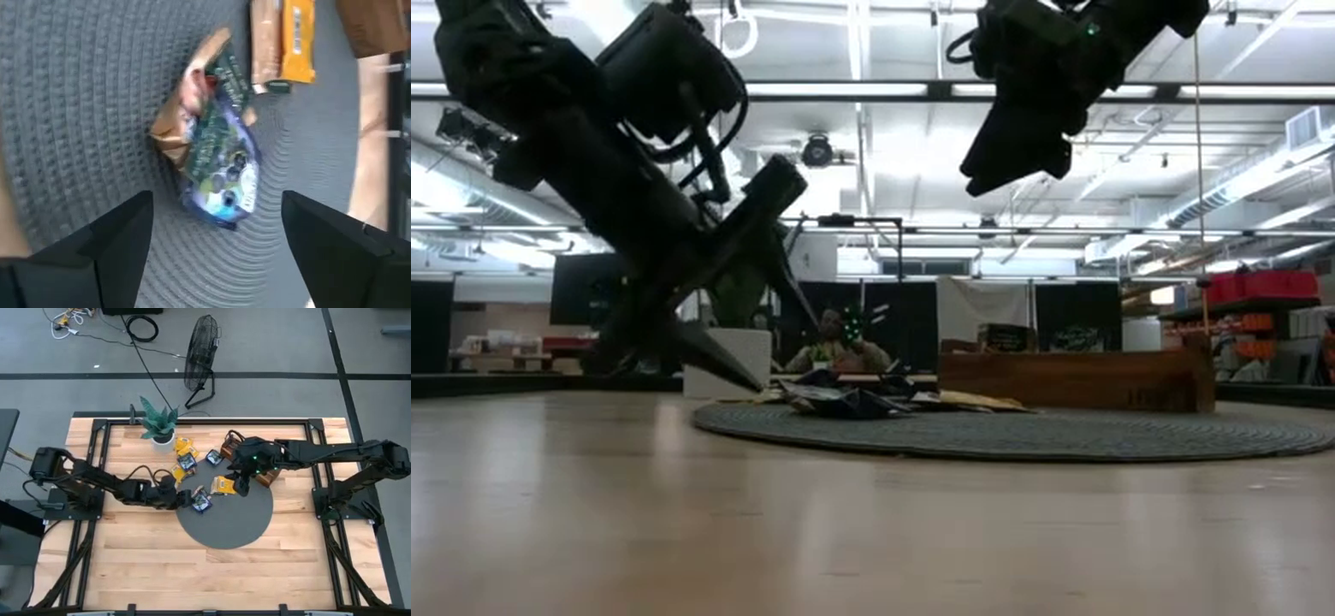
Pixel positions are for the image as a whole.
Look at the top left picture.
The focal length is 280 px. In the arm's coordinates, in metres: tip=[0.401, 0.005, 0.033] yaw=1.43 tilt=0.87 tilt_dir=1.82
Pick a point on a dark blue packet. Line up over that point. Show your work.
Dark blue packet: pixel (216, 162)
Where the gripper would land: (162, 194)
Offset right in the picture ≈ 0.028 m
Offset up in the picture ≈ 0.014 m
Picture right, in the arm's axes = (cos(yaw), sin(yaw)) = (cos(1.43), sin(1.43)) = (0.140, 0.990)
Picture up, in the arm's axes = (-sin(yaw), cos(yaw)) = (-0.990, 0.140)
Move = offset right · picture right + offset up · picture up = 0.028 · (0.140, 0.990) + 0.014 · (-0.990, 0.140) = (-0.010, 0.030) m
Goal = tip + move = (0.401, 0.005) + (-0.010, 0.030) = (0.391, 0.035) m
Distance to move = √((-0.010)² + 0.030²) = 0.032 m
Lined up before moving (within 0.02 m)? 0.032 ≥ 0.02, so no
